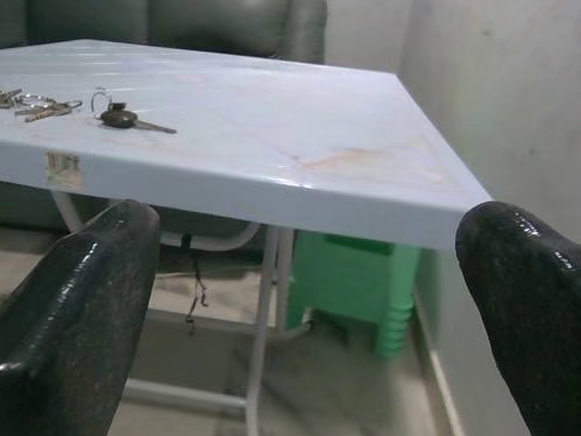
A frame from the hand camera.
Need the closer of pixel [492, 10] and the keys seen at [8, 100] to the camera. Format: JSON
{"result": "keys seen at [8, 100]"}
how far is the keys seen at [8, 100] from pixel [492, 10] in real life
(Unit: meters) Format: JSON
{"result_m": 1.010}
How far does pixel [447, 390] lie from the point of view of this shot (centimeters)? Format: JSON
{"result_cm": 104.3}
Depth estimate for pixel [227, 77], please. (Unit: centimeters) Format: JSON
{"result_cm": 78.9}
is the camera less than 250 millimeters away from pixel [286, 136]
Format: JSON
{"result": false}
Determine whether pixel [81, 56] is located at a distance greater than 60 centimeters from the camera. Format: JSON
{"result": true}
